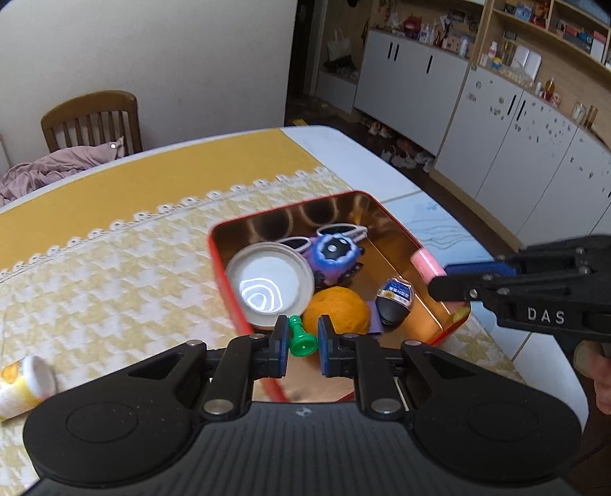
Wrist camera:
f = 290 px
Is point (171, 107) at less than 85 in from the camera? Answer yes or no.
Yes

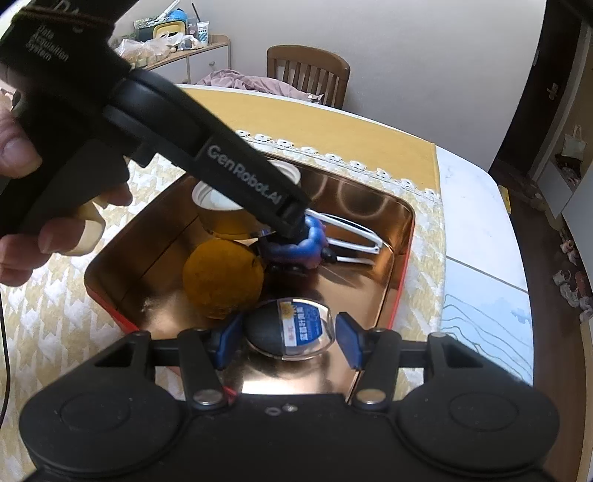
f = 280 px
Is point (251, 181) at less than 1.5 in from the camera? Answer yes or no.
No

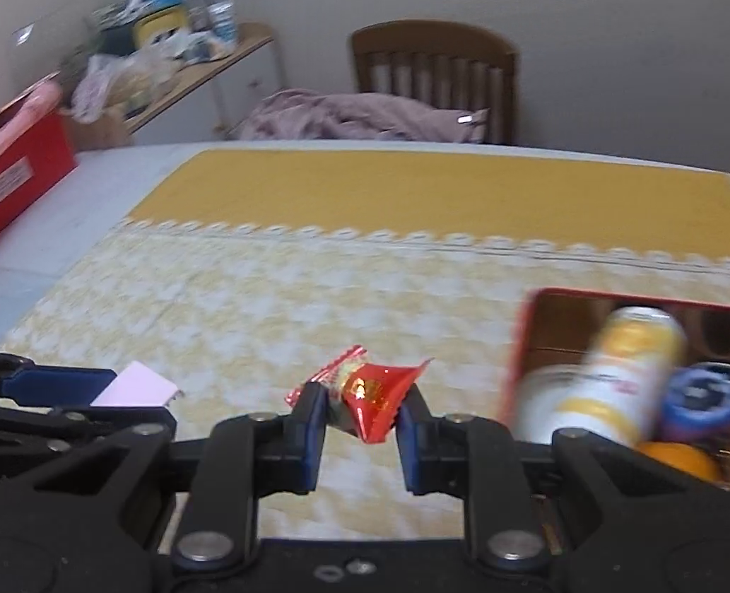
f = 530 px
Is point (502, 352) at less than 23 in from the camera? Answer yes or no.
Yes

